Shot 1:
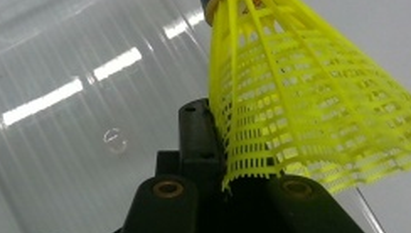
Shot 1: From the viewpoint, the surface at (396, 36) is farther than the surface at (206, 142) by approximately 15.8 cm.
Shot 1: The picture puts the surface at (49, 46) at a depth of 22.3 cm.
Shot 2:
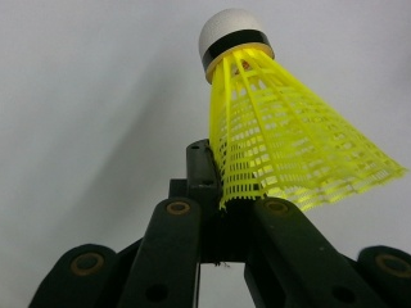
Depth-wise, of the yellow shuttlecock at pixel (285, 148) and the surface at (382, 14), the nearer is the yellow shuttlecock at pixel (285, 148).
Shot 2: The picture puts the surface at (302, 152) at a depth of 8.2 cm.
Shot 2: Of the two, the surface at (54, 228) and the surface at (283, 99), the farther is the surface at (54, 228).
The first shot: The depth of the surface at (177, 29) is 23.3 cm.
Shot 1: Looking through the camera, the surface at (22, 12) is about 22.5 cm away.
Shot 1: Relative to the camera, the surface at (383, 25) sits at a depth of 24.7 cm.
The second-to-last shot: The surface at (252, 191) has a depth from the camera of 8.2 cm.
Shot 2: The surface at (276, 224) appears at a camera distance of 7.0 cm.
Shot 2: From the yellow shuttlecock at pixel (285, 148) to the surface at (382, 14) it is 19.3 cm.
